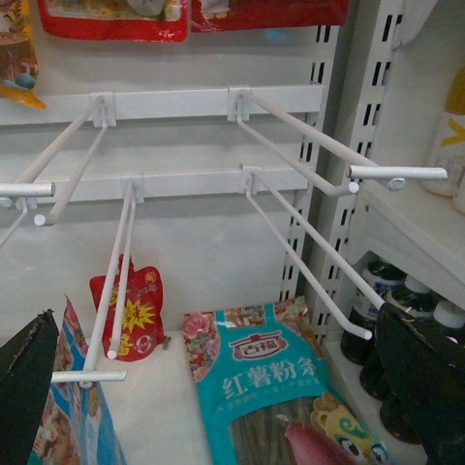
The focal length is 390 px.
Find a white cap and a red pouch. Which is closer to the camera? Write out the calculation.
White cap: pixel (449, 315), depth ≈ 43.1 cm
Red pouch: pixel (212, 15), depth ≈ 38.6 cm
Depths: 38.6 < 43.1
Closer to the camera: red pouch
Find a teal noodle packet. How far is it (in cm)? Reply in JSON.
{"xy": [272, 409], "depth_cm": 45.8}
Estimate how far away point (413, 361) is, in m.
0.086
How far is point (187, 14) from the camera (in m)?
0.383
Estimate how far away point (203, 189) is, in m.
0.492
